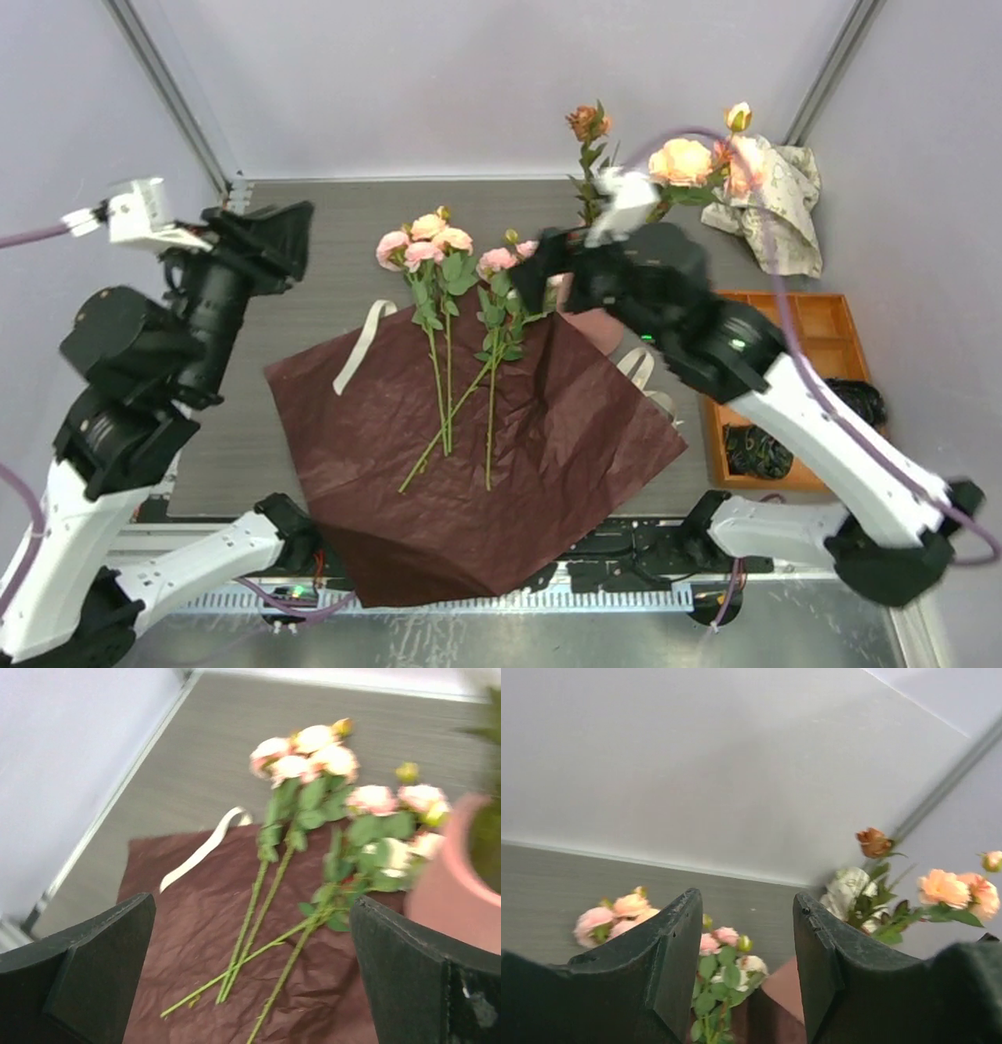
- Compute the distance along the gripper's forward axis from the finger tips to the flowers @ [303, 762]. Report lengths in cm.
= 39.3
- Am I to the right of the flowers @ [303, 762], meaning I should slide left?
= no
